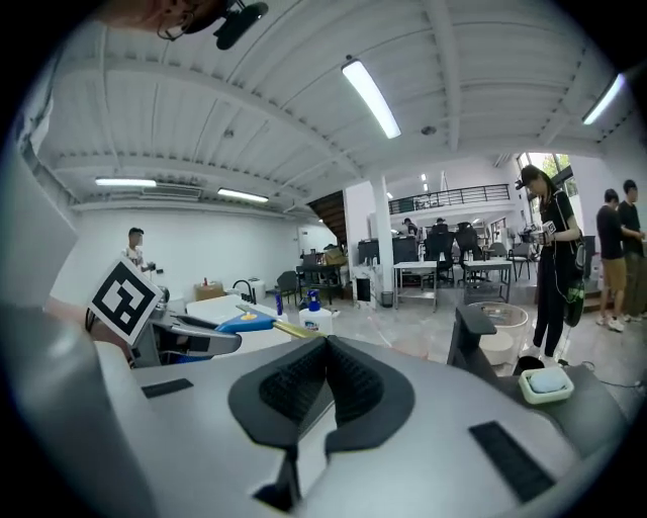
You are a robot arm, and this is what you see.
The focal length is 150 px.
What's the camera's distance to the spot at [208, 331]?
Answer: 0.16 m.
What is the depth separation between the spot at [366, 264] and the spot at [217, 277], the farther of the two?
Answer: 0.83 m.
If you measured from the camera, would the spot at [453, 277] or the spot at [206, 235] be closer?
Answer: The spot at [453, 277].
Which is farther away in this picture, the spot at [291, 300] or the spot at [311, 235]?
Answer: The spot at [311, 235].
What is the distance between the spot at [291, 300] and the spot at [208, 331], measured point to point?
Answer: 4.10 m.
